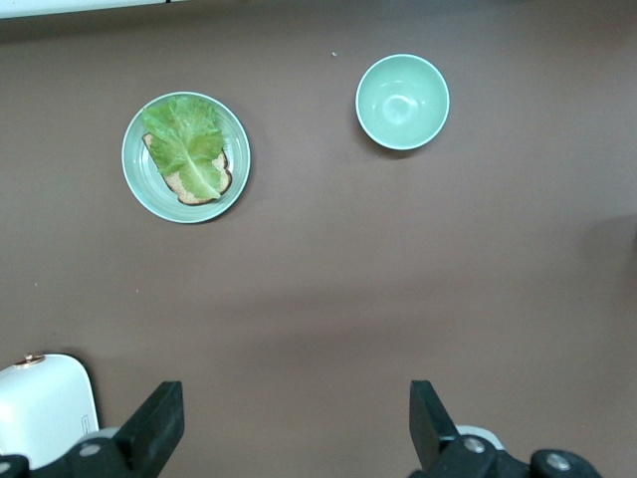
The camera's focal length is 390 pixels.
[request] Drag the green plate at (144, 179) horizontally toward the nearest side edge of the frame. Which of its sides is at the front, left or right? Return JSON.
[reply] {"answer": "left"}
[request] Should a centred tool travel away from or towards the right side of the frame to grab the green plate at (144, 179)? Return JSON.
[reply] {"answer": "away from"}
